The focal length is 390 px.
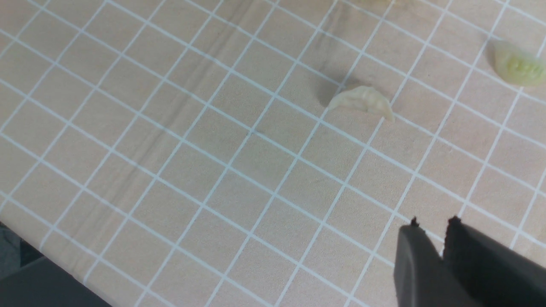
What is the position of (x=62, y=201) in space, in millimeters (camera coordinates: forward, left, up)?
(338, 191, -35)

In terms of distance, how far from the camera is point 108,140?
35.2 cm

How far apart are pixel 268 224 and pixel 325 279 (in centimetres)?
6.5

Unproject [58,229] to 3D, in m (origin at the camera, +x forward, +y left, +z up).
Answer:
(0.333, 0.191, -0.059)

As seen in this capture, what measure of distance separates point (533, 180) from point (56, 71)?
447mm

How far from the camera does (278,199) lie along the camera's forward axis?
338 millimetres

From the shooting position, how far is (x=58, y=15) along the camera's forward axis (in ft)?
1.25

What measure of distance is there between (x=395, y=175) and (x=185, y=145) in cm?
19.0

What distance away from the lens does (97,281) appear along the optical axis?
32.3 centimetres

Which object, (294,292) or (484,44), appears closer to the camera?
(294,292)

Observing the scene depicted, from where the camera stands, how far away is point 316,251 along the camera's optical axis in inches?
12.91

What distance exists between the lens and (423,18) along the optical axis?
38.2 centimetres

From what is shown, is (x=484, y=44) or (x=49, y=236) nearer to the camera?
(x=49, y=236)

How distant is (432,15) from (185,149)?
272 millimetres

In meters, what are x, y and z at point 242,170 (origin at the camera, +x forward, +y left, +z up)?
(0.345, 0.034, -0.009)

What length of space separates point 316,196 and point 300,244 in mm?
43

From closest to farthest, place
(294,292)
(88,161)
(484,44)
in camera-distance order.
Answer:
(294,292) < (88,161) < (484,44)

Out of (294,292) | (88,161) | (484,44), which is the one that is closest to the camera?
(294,292)

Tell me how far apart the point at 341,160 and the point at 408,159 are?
0.197 ft

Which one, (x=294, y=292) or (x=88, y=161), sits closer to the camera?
(x=294, y=292)

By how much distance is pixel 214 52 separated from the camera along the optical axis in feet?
1.22

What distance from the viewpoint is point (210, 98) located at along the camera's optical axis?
36.1cm

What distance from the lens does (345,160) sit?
346 millimetres
